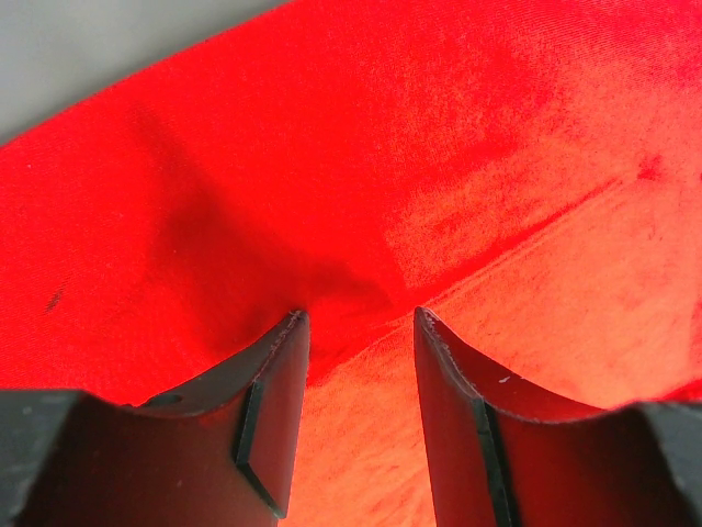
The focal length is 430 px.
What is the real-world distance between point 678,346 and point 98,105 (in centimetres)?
32.1

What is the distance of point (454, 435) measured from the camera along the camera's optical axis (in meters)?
0.08

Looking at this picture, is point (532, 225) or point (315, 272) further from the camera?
point (532, 225)

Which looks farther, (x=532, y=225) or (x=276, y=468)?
(x=532, y=225)

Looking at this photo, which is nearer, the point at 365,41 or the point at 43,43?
the point at 43,43

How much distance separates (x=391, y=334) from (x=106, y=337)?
0.327 ft

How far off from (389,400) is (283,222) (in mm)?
99

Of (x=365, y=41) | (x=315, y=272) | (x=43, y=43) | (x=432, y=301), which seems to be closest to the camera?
(x=43, y=43)

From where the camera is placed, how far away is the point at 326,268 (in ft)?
0.48

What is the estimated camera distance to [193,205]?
12.2cm

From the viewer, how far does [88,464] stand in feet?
0.12

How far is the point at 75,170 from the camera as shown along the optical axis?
0.353ft

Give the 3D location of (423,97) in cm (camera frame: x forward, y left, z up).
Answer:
(13.3, -2.1, 5.2)

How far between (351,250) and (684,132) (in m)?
0.16

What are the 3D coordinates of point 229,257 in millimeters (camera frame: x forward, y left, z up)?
(133, 39, 2)

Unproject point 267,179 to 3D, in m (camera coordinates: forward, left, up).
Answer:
(0.127, 0.027, 0.025)

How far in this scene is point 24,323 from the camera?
11.9 centimetres

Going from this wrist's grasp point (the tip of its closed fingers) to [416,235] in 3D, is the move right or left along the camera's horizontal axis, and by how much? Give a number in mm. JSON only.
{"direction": "right", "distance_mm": 21}

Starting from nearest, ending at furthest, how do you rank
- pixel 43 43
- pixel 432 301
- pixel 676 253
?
pixel 43 43 < pixel 432 301 < pixel 676 253

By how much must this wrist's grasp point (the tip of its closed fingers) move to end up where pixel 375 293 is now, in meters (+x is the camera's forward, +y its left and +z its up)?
(0.011, -0.006, 0.008)

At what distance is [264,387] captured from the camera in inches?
3.38

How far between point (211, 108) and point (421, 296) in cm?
10.1

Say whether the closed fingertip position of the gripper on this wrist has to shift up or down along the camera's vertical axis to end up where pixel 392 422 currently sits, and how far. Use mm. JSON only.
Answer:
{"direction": "down", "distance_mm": 53}

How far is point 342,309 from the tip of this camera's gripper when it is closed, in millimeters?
11

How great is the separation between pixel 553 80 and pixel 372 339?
4.52 inches

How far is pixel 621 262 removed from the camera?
0.21 meters

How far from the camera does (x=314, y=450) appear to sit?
186mm
